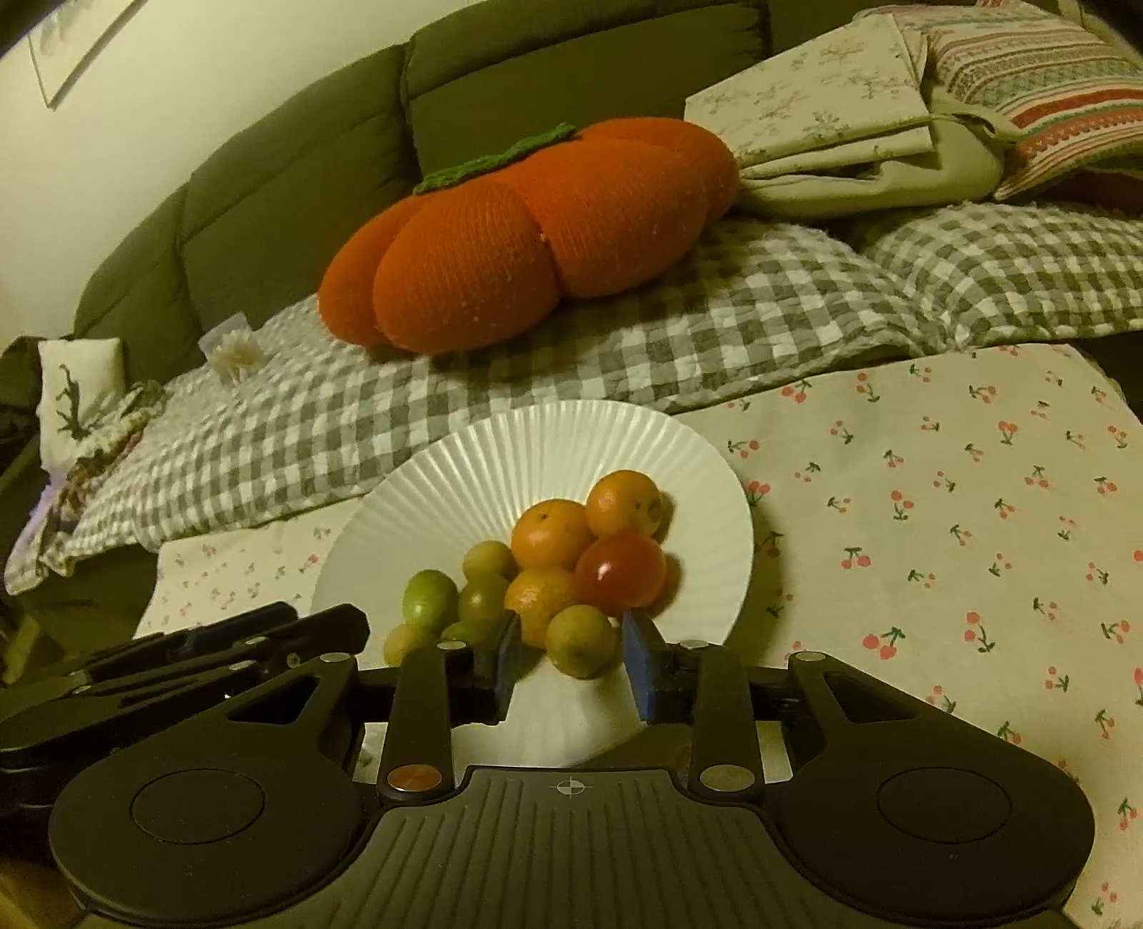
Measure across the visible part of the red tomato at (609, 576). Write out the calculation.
Physical span: about 3.7 cm
Opposite edges: (574, 588), (665, 559)
Span in the image = sqrt((665 - 574)^2 + (588 - 559)^2) = 96 px
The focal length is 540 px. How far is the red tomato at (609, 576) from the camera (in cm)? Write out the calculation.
Distance from the camera = focal length * physical span / span in the image = 540 * 3.7 / 96 = 20.8 cm
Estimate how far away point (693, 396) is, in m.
0.298
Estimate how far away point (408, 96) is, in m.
0.663
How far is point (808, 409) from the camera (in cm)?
26.7
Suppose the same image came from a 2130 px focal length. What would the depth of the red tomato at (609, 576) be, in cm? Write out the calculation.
Distance from the camera = focal length * physical span / span in the image = 2130 * 3.7 / 96 = 82.1 cm
